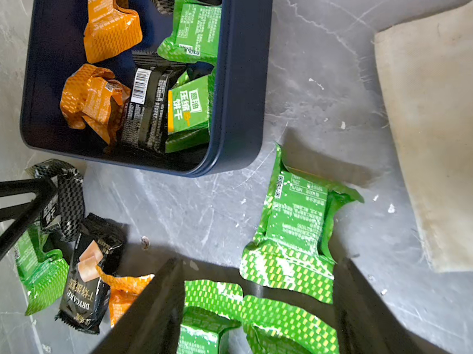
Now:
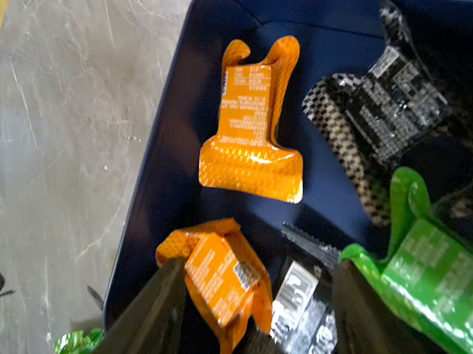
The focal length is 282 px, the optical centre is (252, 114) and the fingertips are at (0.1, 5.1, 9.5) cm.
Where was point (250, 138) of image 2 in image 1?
[105, 12]
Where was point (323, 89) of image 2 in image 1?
out of view
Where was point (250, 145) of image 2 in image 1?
[106, 16]
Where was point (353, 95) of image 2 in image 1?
out of view
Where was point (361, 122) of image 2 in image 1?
out of view
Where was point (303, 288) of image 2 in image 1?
[144, 78]
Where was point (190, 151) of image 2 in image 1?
[75, 41]
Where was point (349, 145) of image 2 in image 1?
out of view
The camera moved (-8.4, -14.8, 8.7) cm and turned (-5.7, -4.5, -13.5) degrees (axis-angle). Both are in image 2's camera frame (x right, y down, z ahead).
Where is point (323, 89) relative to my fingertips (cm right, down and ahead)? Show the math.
In image 1: out of view, so can't triangulate
Depth: about 14.9 cm
Right of the camera = (x - centre x) * depth / focal length = (323 - 252) * 14.9 / 282 = 3.8 cm
Down from the camera = (y - centre y) * depth / focal length = (89 - 114) * 14.9 / 282 = -1.3 cm
From the fingertips = (right, down, depth) - fingertips = (3.8, -1.3, 14.9) - (0.1, 5.1, 9.5) = (3.7, -6.4, 5.4) cm
Would closing now pinch that exact spot? no
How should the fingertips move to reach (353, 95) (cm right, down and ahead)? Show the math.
In image 1: out of view, so can't triangulate
Depth: about 13.9 cm
Right of the camera = (x - centre x) * depth / focal length = (353 - 252) * 13.9 / 282 = 5.0 cm
Down from the camera = (y - centre y) * depth / focal length = (95 - 114) * 13.9 / 282 = -0.9 cm
From the fingertips = (right, down, depth) - fingertips = (5.0, -0.9, 13.9) - (0.1, 5.1, 9.5) = (4.9, -6.0, 4.4) cm
Would closing now pinch that exact spot? no
